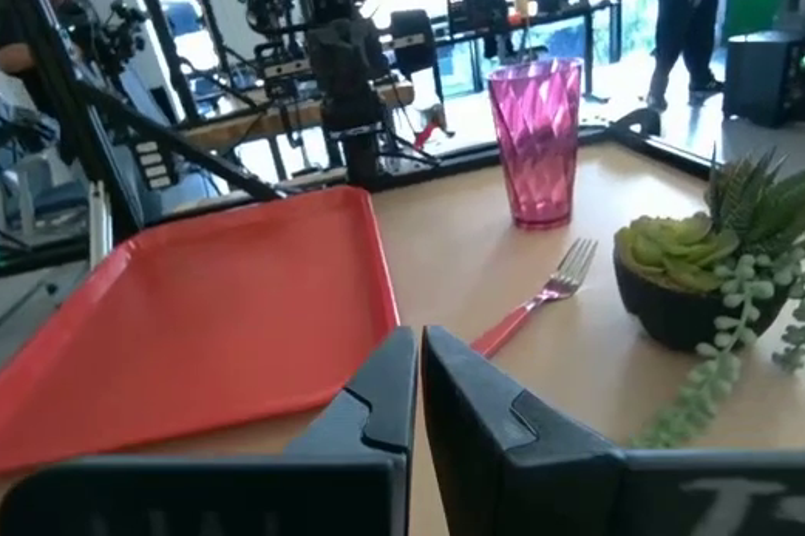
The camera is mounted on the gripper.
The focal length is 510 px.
Operator: Say right or left: where are the gripper jaws relative to the orange handle at (x=502, y=331) in the photo?
Robot: left
Operator: The gripper should line up with the fork at (x=564, y=280); which way should it move sideways?
Robot: right
